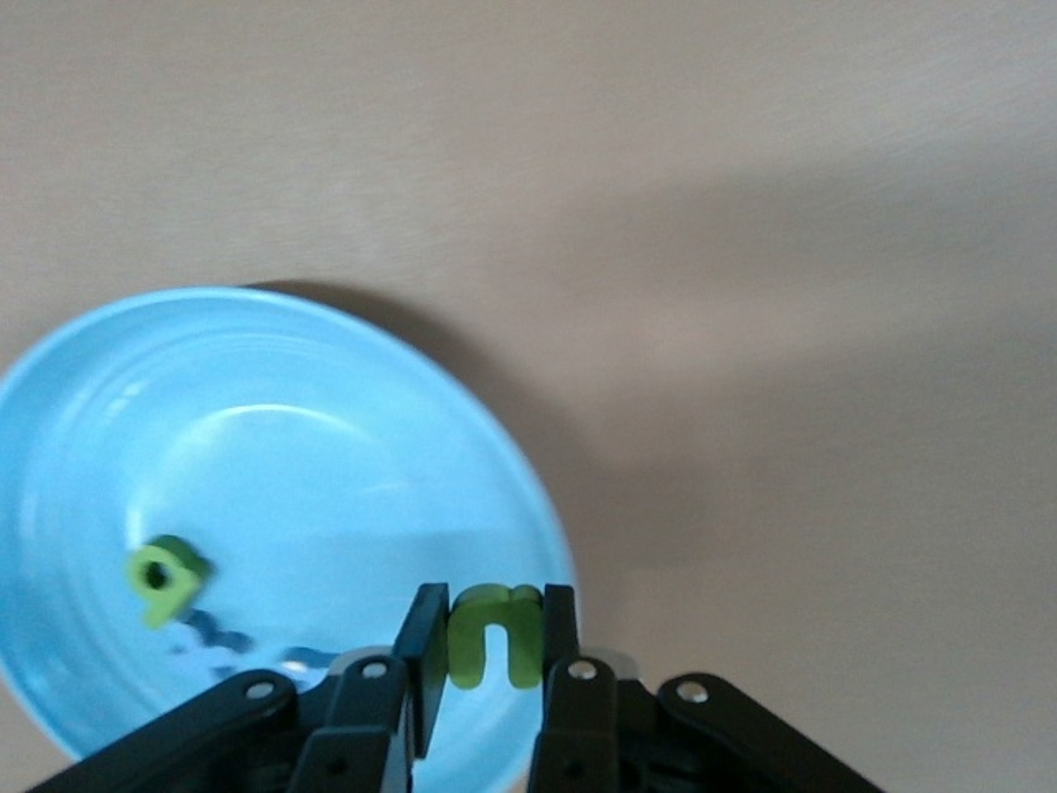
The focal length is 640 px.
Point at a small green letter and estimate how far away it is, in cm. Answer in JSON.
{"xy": [167, 570], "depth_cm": 22.3}
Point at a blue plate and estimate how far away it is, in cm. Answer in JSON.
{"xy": [255, 425], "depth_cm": 20.8}
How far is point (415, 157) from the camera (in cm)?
18.6
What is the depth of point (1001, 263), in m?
0.177
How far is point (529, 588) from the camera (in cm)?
15.1
